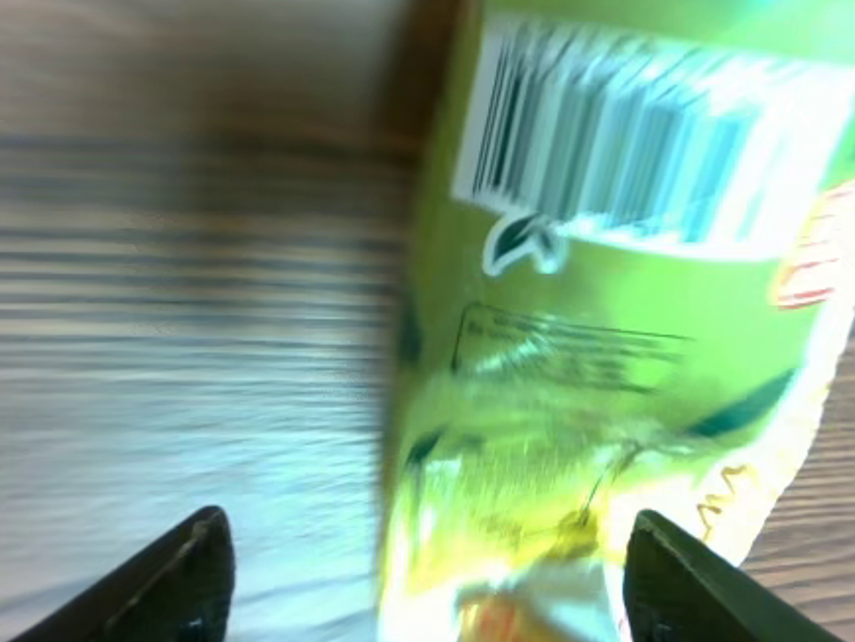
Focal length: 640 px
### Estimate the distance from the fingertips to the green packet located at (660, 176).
6.2 cm.

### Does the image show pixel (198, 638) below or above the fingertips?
Below.

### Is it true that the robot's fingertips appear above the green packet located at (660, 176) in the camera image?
No.

